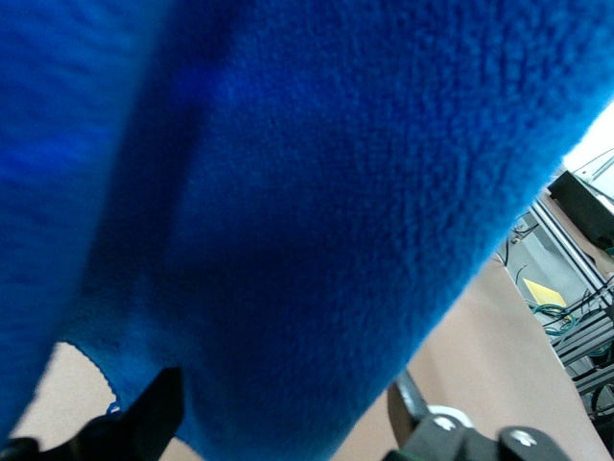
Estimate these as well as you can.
**Depth to the towel at x=288, y=221, please.**
Roughly 3.9 inches from the viewpoint.

**depth from camera for point x=444, y=324**
Roughly 22.1 inches.

**In this picture, how far from the camera is point x=165, y=107?**
It's 3.7 inches away.

